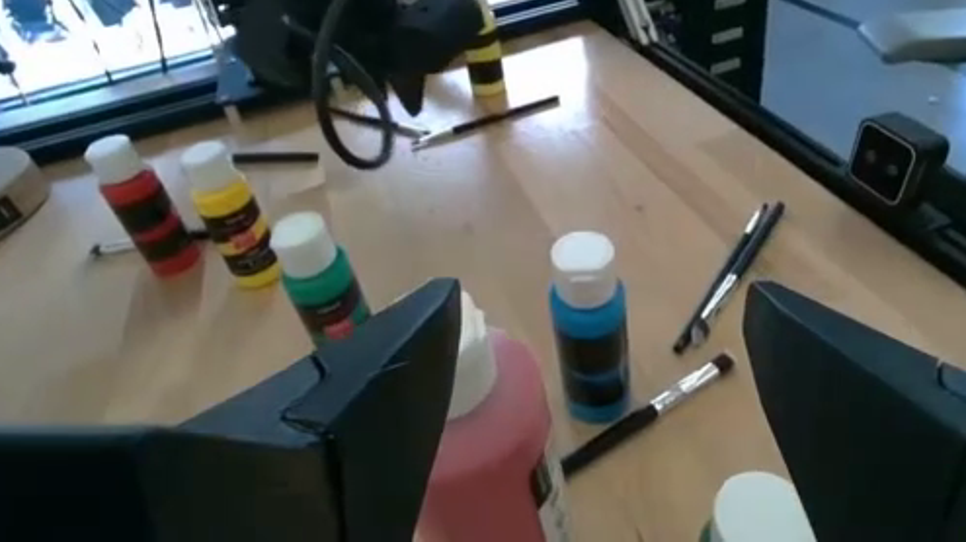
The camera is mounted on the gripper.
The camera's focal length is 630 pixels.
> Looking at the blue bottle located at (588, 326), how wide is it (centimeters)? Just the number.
3.3
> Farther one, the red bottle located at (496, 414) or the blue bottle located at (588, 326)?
blue bottle
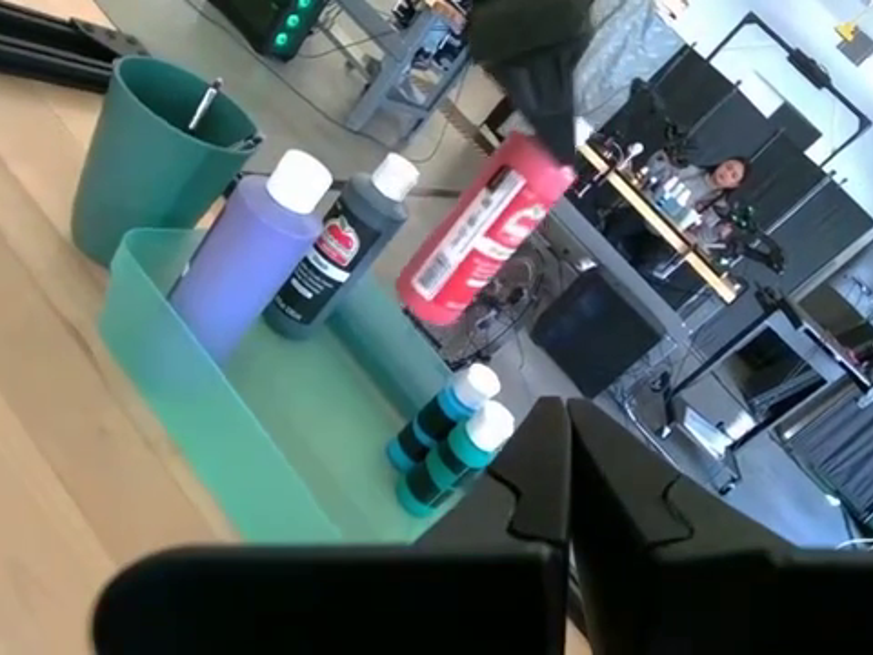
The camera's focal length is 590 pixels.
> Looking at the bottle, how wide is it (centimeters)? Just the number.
4.8
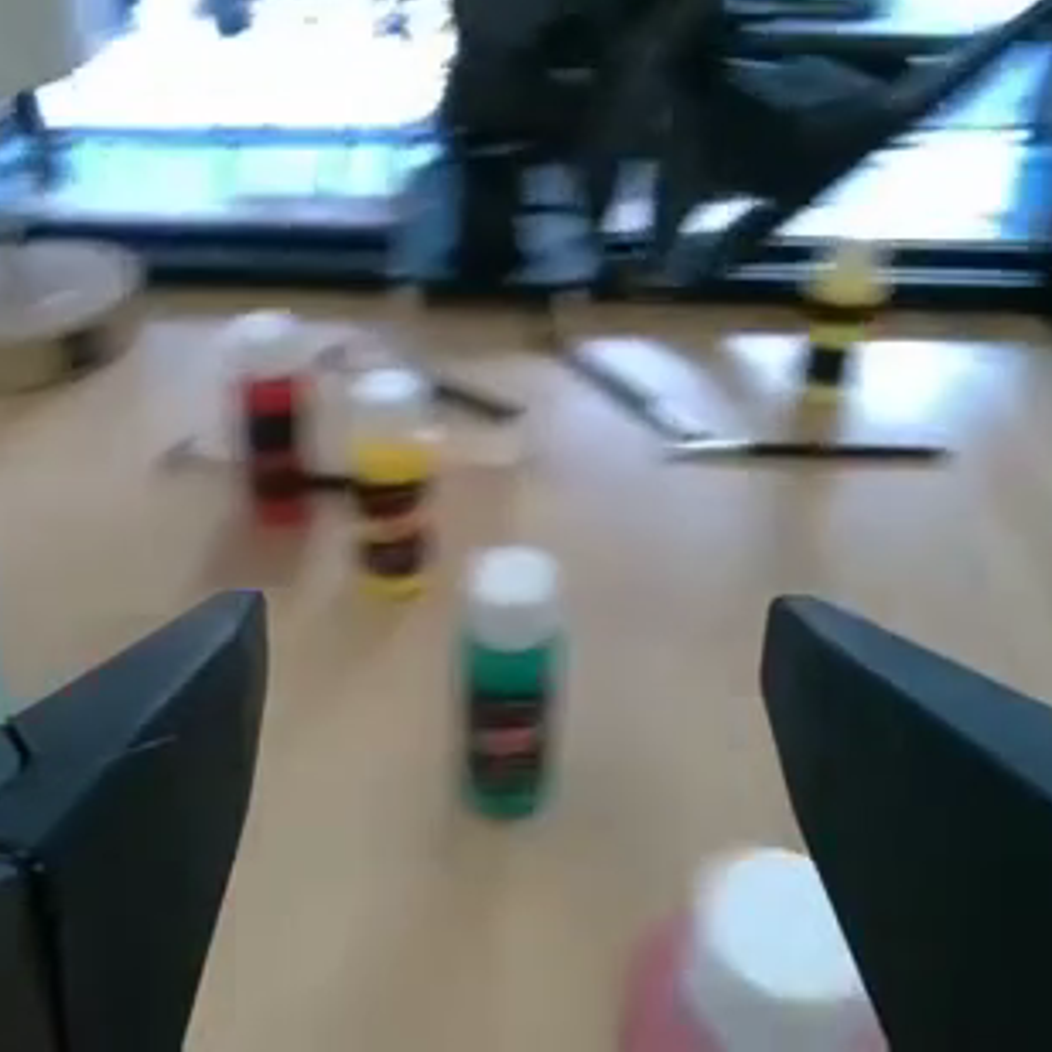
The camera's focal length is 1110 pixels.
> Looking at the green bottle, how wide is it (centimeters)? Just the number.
3.1
